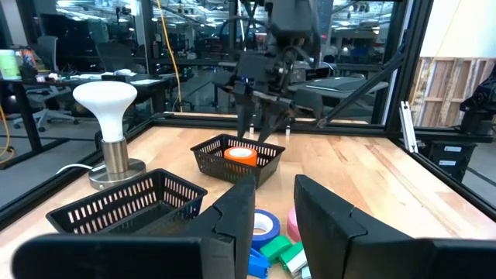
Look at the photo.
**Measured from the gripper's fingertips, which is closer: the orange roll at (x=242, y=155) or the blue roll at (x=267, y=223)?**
The blue roll

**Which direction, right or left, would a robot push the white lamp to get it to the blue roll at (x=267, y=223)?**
Right

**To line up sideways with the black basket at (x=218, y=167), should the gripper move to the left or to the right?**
Left

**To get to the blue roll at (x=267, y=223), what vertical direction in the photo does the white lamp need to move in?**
Down

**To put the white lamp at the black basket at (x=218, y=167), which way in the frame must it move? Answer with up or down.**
Down

